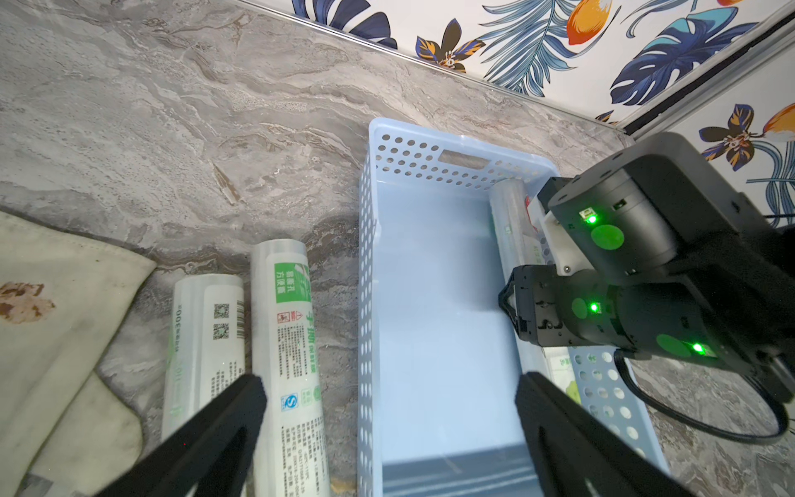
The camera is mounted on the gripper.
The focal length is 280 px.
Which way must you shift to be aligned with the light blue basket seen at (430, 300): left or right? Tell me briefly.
It's right for the light blue basket seen at (430, 300).
